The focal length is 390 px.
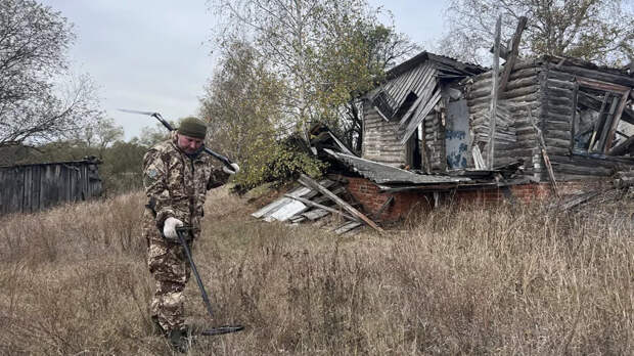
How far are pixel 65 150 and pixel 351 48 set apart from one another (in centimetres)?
1792

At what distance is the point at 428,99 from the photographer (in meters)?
11.3

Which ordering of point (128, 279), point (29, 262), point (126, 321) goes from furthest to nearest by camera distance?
point (29, 262) > point (128, 279) > point (126, 321)

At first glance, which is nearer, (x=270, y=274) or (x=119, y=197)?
(x=270, y=274)

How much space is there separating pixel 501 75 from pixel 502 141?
1.65 m

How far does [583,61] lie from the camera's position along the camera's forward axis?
9.21m

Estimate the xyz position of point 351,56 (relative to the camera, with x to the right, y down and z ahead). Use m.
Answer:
(1.13, -3.98, 12.73)

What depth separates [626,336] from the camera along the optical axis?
262 cm

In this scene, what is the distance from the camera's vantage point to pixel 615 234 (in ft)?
14.3

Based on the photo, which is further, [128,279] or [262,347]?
[128,279]

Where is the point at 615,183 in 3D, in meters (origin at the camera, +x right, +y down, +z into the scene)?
(6.73, 0.13, 8.74)

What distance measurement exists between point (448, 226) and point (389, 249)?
4.18 feet

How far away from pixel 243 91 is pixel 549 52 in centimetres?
1467

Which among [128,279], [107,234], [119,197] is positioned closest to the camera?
[128,279]

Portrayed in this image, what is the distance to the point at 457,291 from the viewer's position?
130 inches

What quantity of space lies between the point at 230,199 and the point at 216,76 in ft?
40.2

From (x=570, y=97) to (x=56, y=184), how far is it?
55.2ft

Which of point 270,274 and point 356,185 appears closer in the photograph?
point 270,274

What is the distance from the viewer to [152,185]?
3.29 meters

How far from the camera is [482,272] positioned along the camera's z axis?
148 inches

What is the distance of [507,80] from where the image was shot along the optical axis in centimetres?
948

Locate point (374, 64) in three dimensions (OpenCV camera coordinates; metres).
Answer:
(2.07, -4.05, 13.88)

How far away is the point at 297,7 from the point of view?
42.1ft
